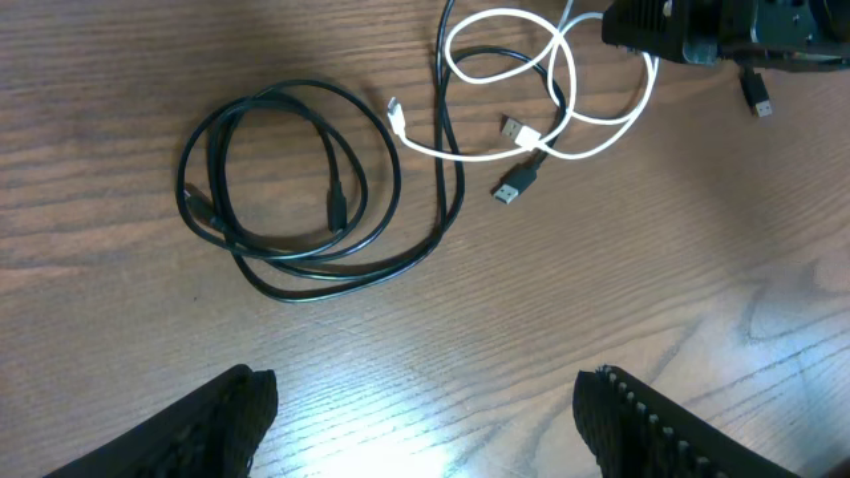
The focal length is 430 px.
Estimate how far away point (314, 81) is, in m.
0.274
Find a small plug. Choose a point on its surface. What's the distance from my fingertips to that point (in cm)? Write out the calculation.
Where the fingertips would meet: pixel (424, 392), depth ≈ 9.5 cm
Small plug: pixel (338, 205), depth ≈ 27.0 cm
Forward = object depth - fingertip depth = 27.0 - 9.5 = 17.5 cm
Right of the fingertips ≈ -5.6 cm
Down from the fingertips ≈ -5.5 cm
Total distance = sqrt(forward^2 + right^2 + down^2) = sqrt(17.5^2 + (-5.6)^2 + (-5.5)^2) = 19.2 cm
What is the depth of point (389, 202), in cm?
28.7
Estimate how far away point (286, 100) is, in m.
0.269
